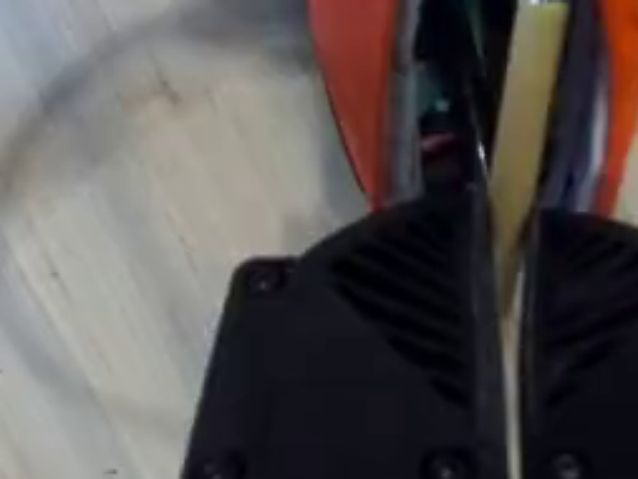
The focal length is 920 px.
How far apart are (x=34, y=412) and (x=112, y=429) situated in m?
0.027

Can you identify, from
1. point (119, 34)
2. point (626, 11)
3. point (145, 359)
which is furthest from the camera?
point (145, 359)

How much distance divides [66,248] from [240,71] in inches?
3.40

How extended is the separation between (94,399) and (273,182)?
102 millimetres

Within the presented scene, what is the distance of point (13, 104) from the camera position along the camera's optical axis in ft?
1.087

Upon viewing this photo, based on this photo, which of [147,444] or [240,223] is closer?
[240,223]

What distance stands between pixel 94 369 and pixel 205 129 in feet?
0.316

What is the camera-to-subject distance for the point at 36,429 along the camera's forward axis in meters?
0.366

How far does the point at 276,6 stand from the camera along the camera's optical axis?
0.321m

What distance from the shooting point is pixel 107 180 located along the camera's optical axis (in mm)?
339

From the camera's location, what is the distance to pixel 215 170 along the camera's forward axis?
0.338 m

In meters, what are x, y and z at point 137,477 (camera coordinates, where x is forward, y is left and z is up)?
(0.372, 0.065, -0.087)

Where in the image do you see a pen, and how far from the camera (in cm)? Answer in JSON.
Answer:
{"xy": [525, 109], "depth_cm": 18.0}

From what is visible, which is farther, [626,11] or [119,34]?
[119,34]

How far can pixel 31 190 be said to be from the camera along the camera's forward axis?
1.115 feet

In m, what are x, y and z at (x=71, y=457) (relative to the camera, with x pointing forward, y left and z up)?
(0.369, 0.087, -0.078)

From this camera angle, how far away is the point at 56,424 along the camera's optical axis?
0.365 metres

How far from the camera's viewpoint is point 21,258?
34.7 centimetres
